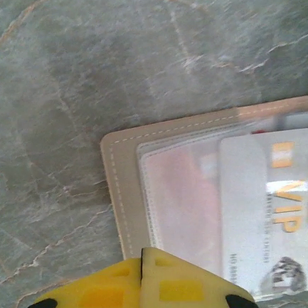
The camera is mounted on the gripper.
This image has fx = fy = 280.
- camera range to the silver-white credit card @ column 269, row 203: 12.7 cm
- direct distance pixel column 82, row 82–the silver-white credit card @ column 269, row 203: 9.5 cm
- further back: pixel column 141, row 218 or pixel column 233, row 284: Pixel column 141, row 218
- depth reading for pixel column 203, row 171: 12.2 cm
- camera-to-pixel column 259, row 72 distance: 11.8 cm
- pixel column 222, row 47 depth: 11.2 cm
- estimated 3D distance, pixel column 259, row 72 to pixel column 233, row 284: 8.5 cm
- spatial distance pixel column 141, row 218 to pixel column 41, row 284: 5.6 cm
